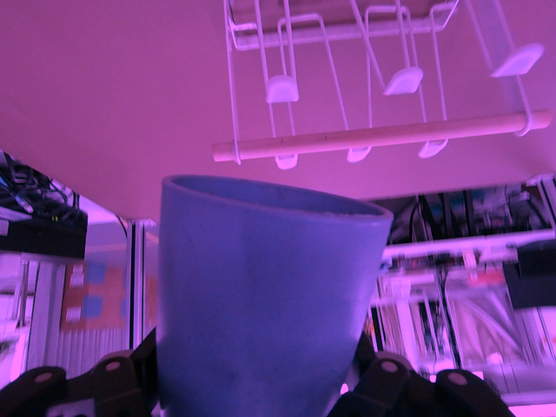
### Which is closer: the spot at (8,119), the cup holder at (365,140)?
The cup holder at (365,140).

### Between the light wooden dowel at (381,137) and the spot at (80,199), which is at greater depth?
The spot at (80,199).

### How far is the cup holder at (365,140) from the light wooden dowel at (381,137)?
Approx. 0.5 in.

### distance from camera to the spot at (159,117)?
Approx. 19.2 in.

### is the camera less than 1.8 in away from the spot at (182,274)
No.

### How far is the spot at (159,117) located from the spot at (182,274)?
Approx. 17.9 in.

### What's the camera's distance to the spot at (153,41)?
Approx. 14.1 in.

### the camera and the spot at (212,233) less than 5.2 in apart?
Yes.

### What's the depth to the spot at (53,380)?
Approx. 3.9 in.

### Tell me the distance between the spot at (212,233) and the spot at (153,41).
Approx. 14.0 in.

